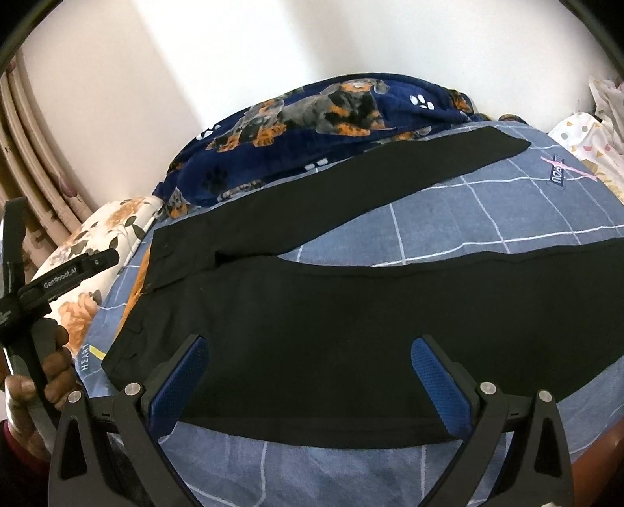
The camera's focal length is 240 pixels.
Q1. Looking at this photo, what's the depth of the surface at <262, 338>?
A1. Around 228 mm.

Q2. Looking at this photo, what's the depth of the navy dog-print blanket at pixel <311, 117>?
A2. Around 426 mm.

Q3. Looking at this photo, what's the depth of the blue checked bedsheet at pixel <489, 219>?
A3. Around 234 mm.

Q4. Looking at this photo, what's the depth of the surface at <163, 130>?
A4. Around 592 mm.

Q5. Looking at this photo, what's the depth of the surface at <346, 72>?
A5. Around 480 mm.

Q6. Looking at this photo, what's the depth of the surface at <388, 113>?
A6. Around 409 mm.

